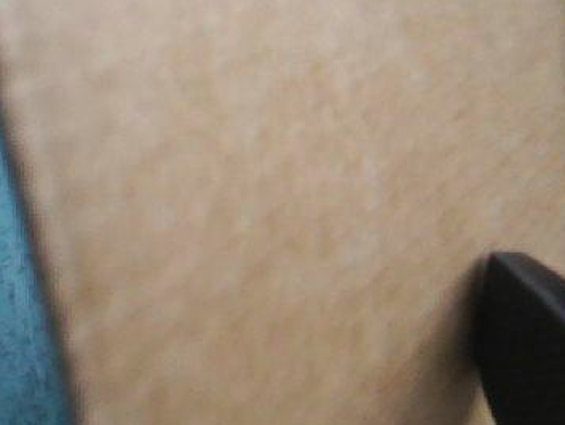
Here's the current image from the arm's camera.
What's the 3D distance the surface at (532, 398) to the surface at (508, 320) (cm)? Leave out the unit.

1.0

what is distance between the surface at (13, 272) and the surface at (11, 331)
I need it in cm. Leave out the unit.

2.7

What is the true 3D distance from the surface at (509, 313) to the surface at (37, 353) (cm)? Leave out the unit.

29.1

